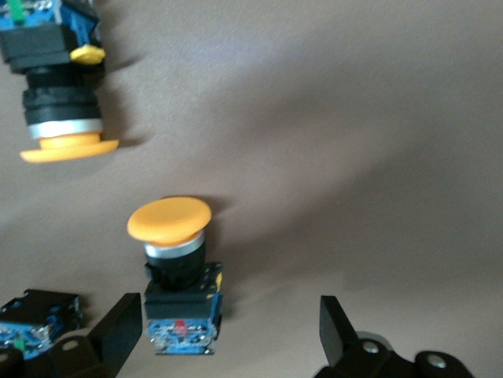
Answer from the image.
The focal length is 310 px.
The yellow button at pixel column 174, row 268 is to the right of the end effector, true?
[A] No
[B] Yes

[A] No

